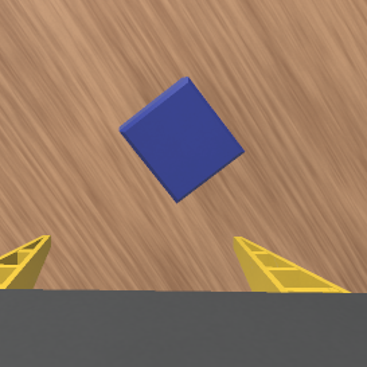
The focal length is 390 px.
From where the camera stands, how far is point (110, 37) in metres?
0.13

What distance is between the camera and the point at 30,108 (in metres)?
0.13

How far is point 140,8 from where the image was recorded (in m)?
0.13

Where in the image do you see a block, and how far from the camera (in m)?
[180, 139], 0.129 m

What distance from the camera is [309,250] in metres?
0.16

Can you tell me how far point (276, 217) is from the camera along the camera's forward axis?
15.8cm

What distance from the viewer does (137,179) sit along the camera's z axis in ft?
0.48
